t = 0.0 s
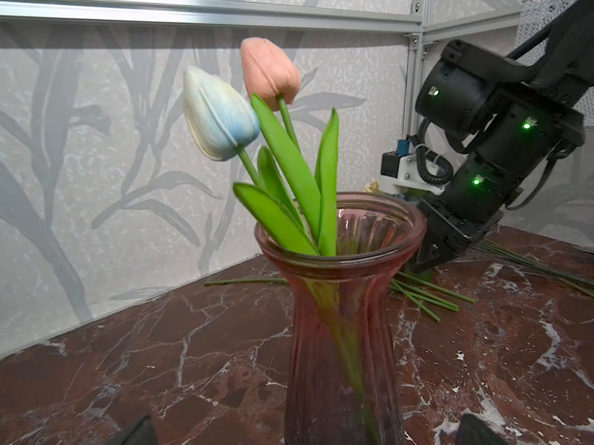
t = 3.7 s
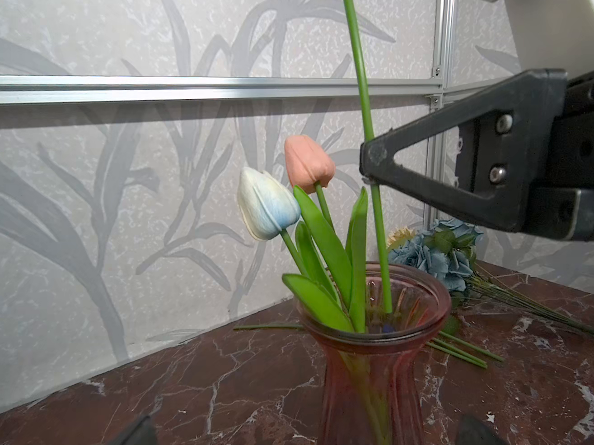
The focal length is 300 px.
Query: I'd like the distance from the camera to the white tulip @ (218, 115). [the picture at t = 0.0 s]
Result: The depth is 151mm.
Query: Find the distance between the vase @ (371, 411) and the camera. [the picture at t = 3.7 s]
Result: About 196mm.
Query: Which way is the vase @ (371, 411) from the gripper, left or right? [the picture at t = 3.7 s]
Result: Right, no doubt.
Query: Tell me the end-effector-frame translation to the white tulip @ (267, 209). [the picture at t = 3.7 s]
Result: The white tulip @ (267, 209) is 22mm left, 31mm up and 110mm forward.
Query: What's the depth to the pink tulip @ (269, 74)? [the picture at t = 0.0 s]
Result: Roughly 178mm from the viewpoint.
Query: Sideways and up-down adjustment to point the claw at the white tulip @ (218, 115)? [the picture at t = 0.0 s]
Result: Just 43mm left and 79mm up.
